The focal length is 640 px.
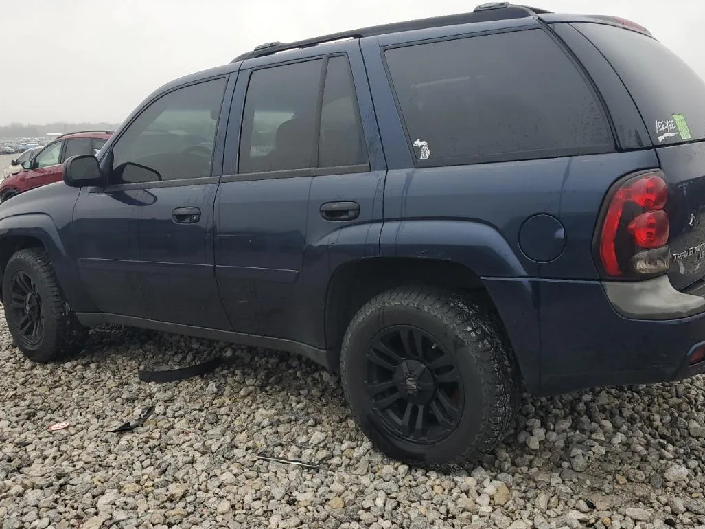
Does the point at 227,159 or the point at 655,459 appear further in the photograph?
the point at 227,159

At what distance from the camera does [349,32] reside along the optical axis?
3.15 m

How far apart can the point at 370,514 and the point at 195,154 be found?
2105 mm

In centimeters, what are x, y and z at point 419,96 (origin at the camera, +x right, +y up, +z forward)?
(29, 72, 276)

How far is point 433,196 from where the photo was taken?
257 cm

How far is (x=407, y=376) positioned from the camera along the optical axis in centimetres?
272

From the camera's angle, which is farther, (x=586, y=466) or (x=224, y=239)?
(x=224, y=239)

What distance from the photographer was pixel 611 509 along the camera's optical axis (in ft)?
7.99

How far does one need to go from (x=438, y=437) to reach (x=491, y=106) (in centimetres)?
139

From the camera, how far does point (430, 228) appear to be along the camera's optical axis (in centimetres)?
256

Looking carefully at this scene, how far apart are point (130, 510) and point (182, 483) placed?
255 mm

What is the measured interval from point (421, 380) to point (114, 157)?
2.47 meters

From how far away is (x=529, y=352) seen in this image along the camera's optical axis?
244 cm

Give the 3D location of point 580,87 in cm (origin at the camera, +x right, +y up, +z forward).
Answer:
(85, 66, 235)

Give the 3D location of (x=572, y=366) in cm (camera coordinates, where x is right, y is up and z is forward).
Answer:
(84, -39, 238)

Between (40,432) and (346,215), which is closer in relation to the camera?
(346,215)

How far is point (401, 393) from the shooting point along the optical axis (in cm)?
276

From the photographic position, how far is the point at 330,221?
2879 millimetres

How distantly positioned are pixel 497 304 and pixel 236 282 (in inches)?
55.9

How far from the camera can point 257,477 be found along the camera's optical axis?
2896 millimetres

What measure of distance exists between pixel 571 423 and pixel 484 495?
0.71 metres
